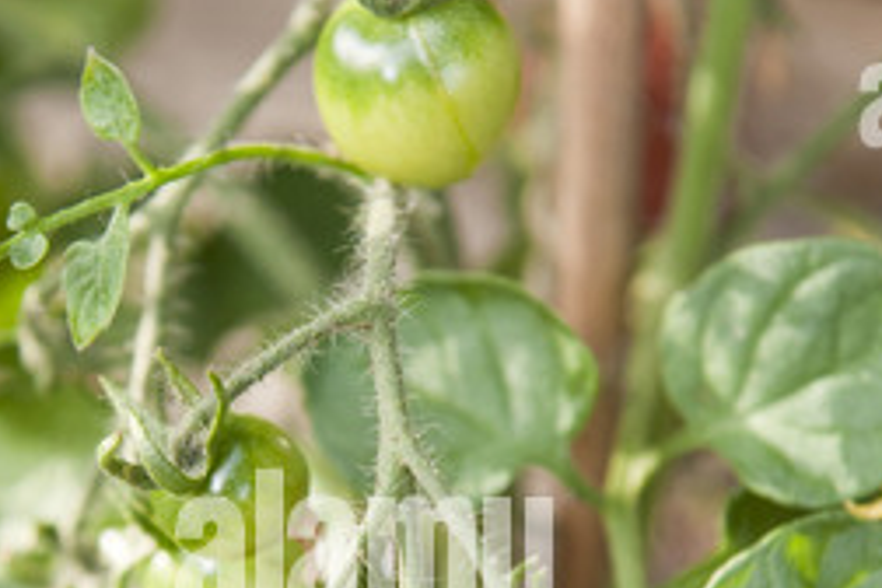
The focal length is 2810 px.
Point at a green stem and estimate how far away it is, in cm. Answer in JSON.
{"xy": [638, 421], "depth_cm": 44.1}
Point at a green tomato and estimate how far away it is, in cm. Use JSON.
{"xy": [418, 89], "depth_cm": 33.9}
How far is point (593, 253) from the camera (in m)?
0.461
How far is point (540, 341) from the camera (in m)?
0.394
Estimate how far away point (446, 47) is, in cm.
33.9
